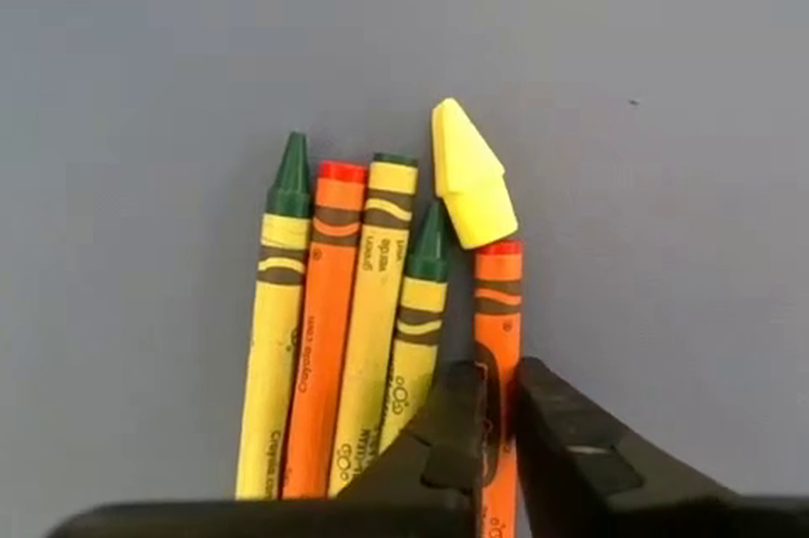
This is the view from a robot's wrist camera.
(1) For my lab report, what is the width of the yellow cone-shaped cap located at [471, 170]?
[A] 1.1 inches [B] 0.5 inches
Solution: [B]
